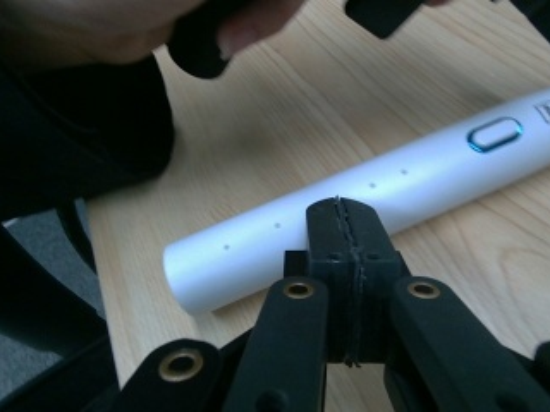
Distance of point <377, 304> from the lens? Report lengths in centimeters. 7.4
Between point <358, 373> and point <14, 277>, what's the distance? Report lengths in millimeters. 286
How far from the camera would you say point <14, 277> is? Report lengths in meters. 0.292
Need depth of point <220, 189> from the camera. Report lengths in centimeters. 15.7
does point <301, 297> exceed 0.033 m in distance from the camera Yep
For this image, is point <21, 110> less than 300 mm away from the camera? Yep
